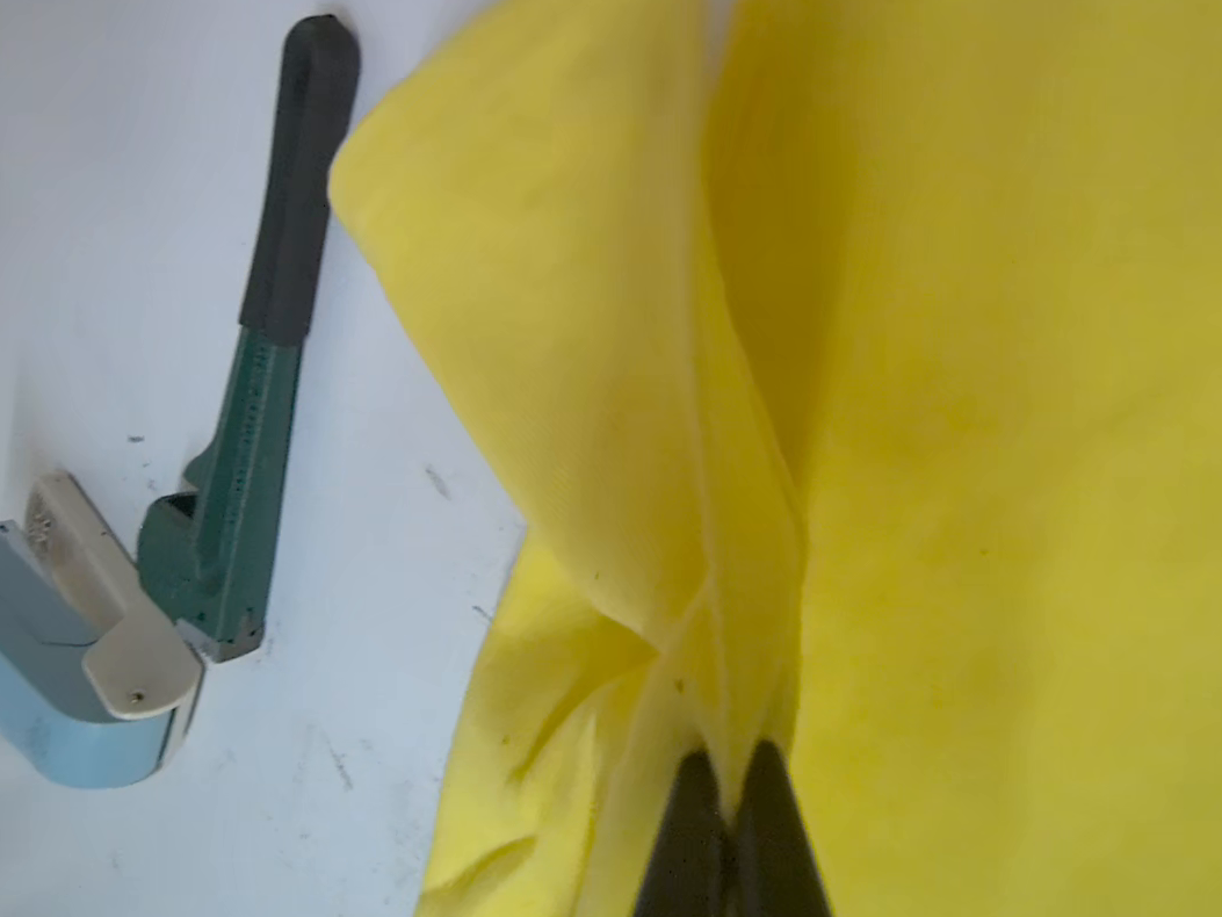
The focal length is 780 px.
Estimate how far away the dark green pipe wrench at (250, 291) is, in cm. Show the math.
Real size ~ 21.5 cm
Edges: (191, 637), (297, 22)
Size in the image = sqrt((297 - 191)**2 + (637 - 22)**2) = 624 px
Depth = focal length * real size / size in the image = 780 * 21.5 / 624 = 26.9 cm
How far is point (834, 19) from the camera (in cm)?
18.5
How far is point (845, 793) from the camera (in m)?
0.189
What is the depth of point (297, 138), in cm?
26.4
